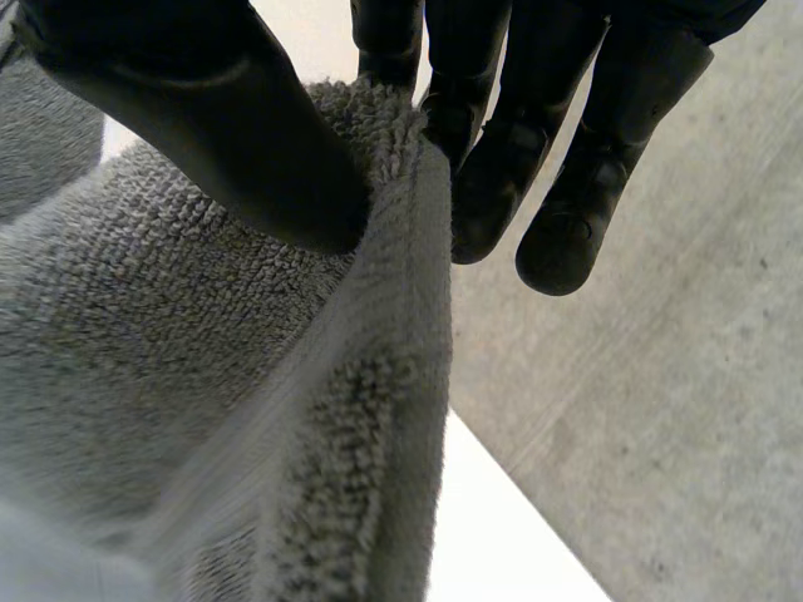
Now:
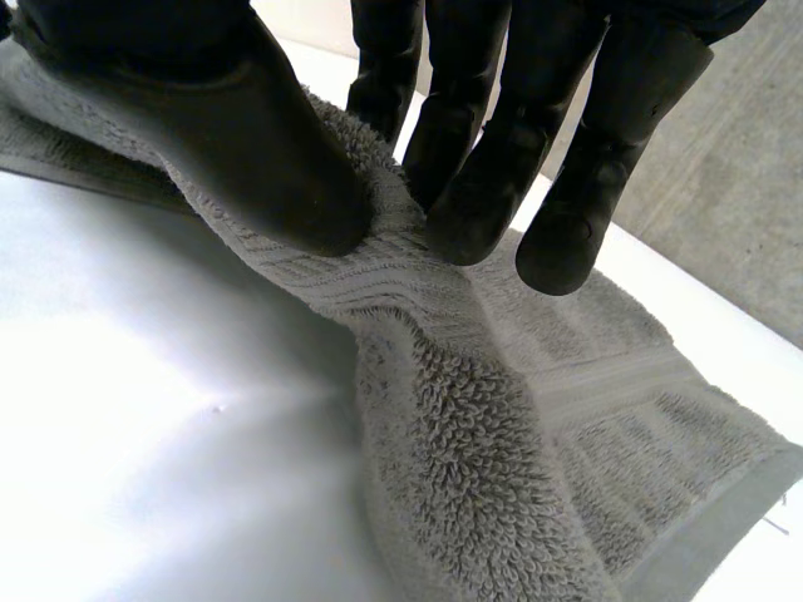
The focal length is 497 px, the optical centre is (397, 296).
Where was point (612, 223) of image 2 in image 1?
[490, 456]
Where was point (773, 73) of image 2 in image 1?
[602, 369]
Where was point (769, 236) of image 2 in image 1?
[598, 499]
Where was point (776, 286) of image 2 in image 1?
[602, 544]
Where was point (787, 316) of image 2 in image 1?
[609, 573]
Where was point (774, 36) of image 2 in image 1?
[602, 343]
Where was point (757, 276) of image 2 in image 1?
[589, 531]
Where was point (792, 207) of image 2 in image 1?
[613, 480]
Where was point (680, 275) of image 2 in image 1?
[531, 518]
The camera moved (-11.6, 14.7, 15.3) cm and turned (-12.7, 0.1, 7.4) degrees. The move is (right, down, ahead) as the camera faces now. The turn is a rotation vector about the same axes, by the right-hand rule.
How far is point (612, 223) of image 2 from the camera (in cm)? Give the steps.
Match in image 1: (490, 456)
Lens distortion: small
Without the rotation = (490, 456) rotated by (12.7, -0.1, -7.4) degrees = (497, 329)
Parallax in x = 497 - 612 = -115 px
Pixels from centre = 497 - 397 = 100 px
Depth = (focal length * move right - pixels from centre * move ahead) / parallax = (497 * (-11.6) - 100 * 15.3) / (-115) = (-5765.2 - 1530) / (-115) = -7295.2 / (-115) = 63.4 cm
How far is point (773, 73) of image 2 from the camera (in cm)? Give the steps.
Match in image 1: (602, 369)
Lens distortion: small
Without the rotation = (602, 369) rotated by (12.7, -0.1, -7.4) degrees = (601, 232)
Parallax in x = 601 - 773 = -172 px
Pixels from centre = 601 - 397 = 204 px
Depth = (focal length * move right - pixels from centre * move ahead) / parallax = (497 * (-11.6) - 204 * 15.3) / (-172) = (-5765.2 - 3121.2) / (-172) = -8886.4 / (-172) = 51.7 cm
